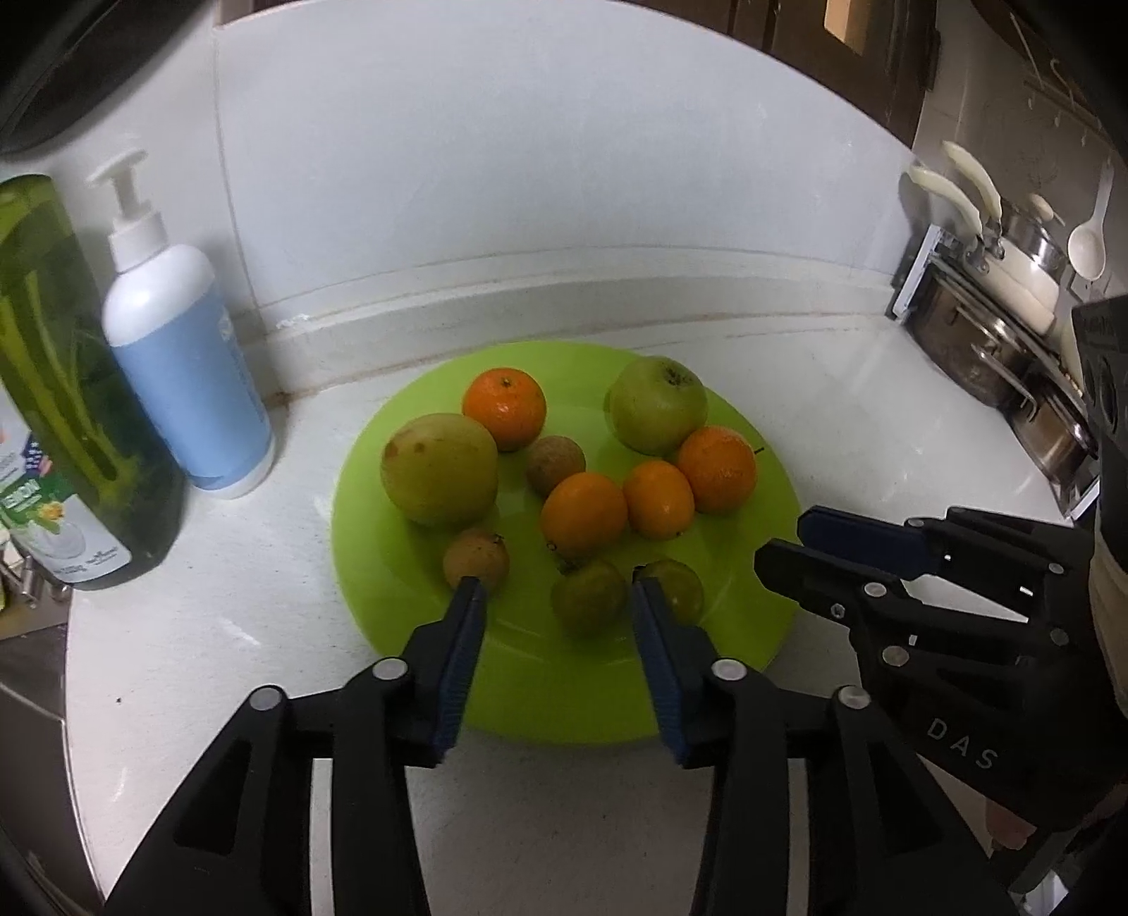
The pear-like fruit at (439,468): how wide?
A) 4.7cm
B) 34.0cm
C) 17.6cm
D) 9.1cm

A

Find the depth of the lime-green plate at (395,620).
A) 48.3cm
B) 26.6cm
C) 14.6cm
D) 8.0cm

C

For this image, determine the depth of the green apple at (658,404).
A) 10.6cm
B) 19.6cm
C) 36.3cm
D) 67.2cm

B

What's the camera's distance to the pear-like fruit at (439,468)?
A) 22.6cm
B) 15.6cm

B

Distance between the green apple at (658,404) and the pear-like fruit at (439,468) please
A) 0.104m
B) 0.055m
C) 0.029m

A

